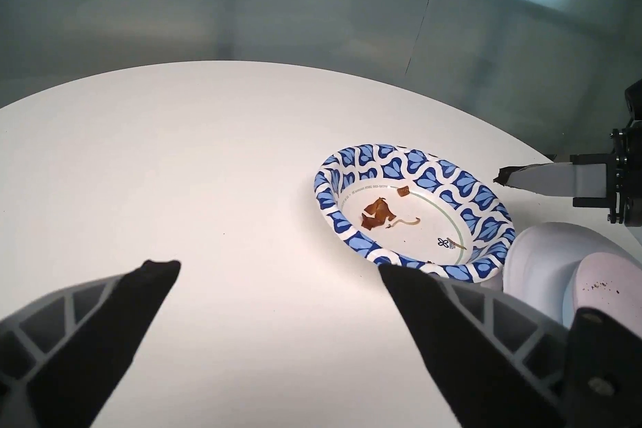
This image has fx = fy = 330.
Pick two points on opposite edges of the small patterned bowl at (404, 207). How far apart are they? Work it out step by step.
Physical size ≈ 18.0 cm
Edges: (314, 190), (514, 230)
Apparent size = √((514 - 314)² + (230 - 190)²) = 204 px
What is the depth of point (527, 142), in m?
1.130
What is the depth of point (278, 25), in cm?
71.1
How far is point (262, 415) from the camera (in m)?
0.179
